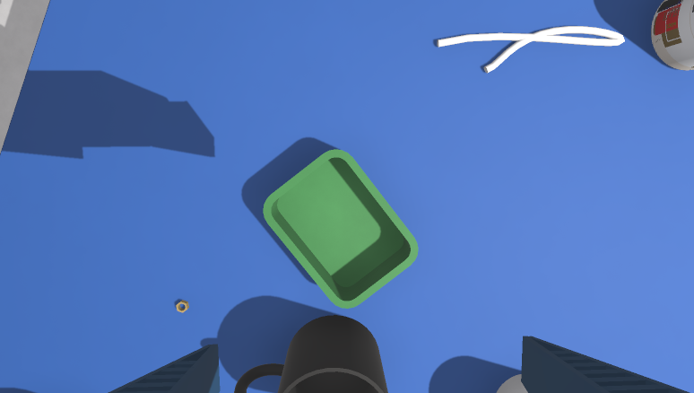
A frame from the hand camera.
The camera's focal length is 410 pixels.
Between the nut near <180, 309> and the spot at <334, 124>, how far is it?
Approx. 227 mm.
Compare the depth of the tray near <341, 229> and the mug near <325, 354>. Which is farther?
The tray.
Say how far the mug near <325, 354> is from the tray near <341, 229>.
Approx. 113 mm.
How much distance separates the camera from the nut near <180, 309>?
Approx. 390 mm.
